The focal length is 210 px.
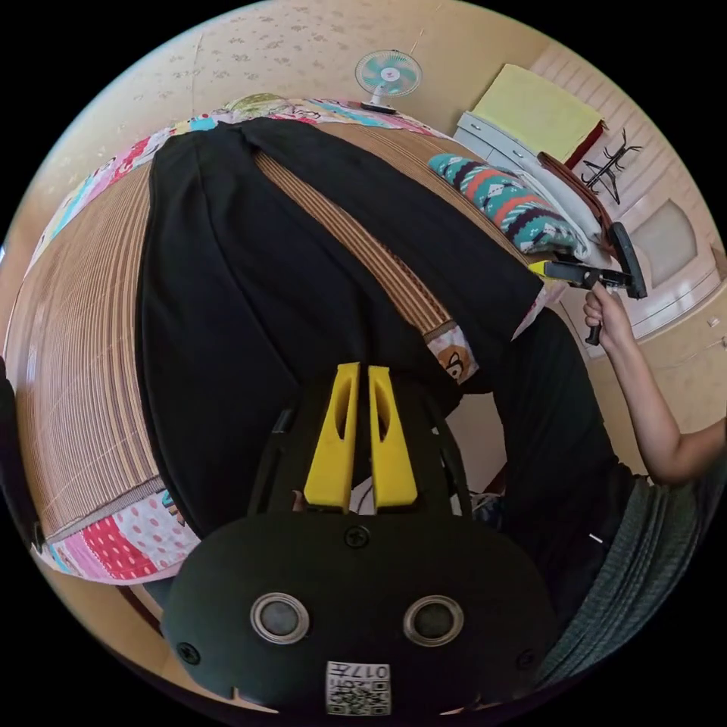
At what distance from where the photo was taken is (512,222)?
0.384 metres

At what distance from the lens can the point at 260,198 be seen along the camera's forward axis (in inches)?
9.74

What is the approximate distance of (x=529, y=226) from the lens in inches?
14.02

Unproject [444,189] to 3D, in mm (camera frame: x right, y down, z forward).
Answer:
(200, -475, 415)

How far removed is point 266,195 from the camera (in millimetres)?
252

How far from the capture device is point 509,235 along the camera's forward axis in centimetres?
41.2

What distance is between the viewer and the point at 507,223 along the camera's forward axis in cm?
39.6

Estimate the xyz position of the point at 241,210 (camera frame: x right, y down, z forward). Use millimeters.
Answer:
(-190, -243, 232)

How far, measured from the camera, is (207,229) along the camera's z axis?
21.1cm

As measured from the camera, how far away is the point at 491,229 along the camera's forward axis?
41.0 cm

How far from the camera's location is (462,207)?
1.319 ft
